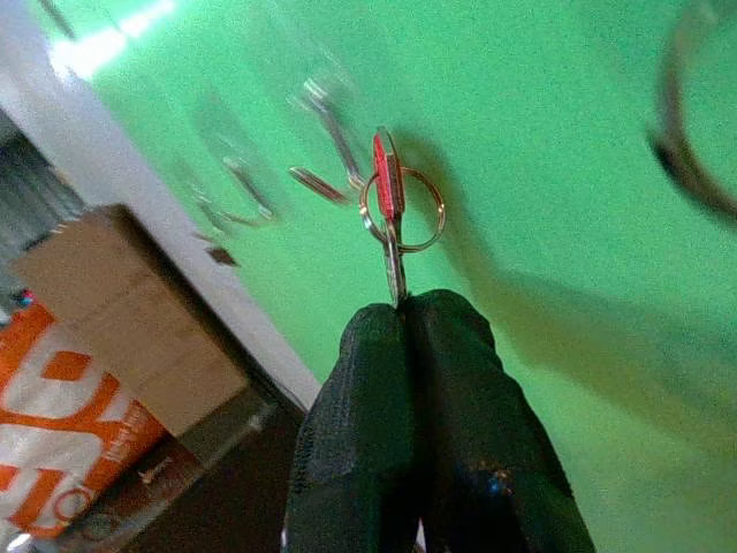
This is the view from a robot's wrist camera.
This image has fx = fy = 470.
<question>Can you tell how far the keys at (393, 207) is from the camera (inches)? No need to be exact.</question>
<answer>Approx. 4 in.</answer>
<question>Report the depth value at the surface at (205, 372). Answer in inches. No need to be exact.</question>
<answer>Approx. 32 in.</answer>
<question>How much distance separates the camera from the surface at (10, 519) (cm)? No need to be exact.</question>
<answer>Approx. 77 cm.</answer>
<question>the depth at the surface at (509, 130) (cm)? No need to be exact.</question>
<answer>Approx. 8 cm.</answer>
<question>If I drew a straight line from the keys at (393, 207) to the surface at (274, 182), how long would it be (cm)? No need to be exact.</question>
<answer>Approx. 8 cm.</answer>
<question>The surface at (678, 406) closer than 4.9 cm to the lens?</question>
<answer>No.</answer>
